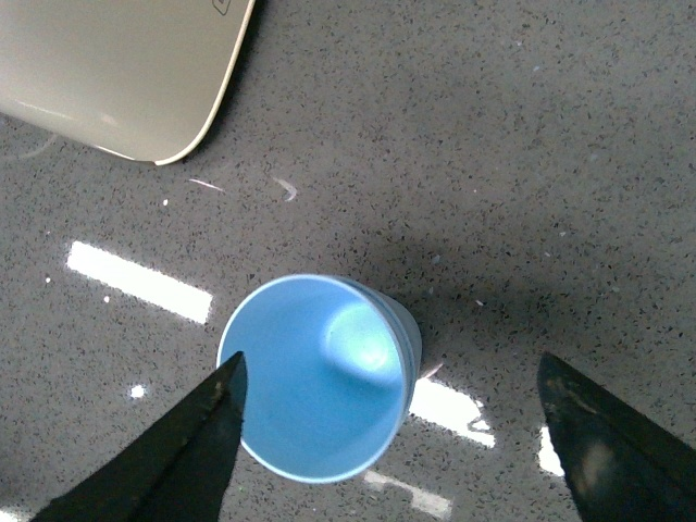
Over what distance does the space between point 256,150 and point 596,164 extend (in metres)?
0.20

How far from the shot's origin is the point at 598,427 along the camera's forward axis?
0.08 metres

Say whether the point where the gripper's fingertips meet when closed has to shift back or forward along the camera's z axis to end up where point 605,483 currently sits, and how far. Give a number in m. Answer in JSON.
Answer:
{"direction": "back", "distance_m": 0.021}

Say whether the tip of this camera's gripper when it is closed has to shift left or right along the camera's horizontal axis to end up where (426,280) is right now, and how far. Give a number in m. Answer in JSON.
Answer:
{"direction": "right", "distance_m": 0.037}

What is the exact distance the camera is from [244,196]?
11.47 inches

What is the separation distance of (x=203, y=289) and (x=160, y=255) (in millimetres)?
45

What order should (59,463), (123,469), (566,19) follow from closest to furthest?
(123,469) < (566,19) < (59,463)

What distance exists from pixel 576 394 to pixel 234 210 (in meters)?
0.25

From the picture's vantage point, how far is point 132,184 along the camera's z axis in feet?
1.05

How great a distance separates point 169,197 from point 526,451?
28.0 cm

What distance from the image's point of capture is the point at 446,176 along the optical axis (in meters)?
0.25

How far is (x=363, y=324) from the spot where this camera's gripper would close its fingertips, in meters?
0.15

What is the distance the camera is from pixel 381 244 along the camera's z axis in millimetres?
259

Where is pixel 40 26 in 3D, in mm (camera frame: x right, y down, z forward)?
(-140, -109, 195)

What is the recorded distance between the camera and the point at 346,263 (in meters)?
0.27

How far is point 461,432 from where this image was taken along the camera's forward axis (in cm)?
23.7

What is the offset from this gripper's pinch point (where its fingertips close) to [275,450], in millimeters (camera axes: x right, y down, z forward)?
(-37, 52, 73)

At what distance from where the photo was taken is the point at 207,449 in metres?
0.07

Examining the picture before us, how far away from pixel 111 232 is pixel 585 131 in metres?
0.32

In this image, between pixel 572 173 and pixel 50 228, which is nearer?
pixel 572 173

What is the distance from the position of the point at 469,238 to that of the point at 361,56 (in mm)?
134

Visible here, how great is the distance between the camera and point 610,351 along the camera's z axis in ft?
0.71

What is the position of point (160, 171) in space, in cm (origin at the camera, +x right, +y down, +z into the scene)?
(-13.7, -6.9, 31.4)

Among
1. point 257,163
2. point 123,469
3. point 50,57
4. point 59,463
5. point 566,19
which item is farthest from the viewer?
point 59,463

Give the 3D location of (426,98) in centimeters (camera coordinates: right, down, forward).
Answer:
(4.6, -10.0, 25.6)

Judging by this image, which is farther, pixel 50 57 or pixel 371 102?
pixel 371 102
